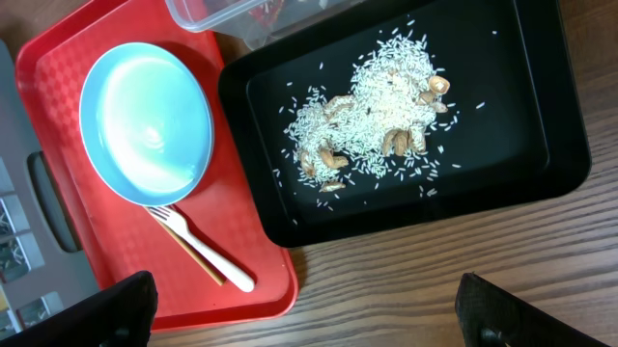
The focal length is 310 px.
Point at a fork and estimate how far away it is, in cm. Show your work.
Position in the image: (164, 213)
Edges: (157, 207), (253, 287)
Apparent size = sqrt((253 - 157)**2 + (287 - 207)**2) = 125 px
Real size ~ 15.5 cm
Depth = focal length * real size / apparent size = 310 * 15.5 / 125 = 38.4 cm
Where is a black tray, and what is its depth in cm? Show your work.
Position in the image: (516, 144)
Edges: (236, 142), (571, 77)
Apparent size = sqrt((571 - 236)**2 + (142 - 77)**2) = 341 px
Real size ~ 27.4 cm
Depth = focal length * real size / apparent size = 310 * 27.4 / 341 = 24.9 cm
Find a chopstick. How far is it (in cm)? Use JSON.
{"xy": [219, 280], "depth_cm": 38.0}
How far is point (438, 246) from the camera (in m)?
0.304
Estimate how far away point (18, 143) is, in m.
0.408
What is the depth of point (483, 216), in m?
0.287
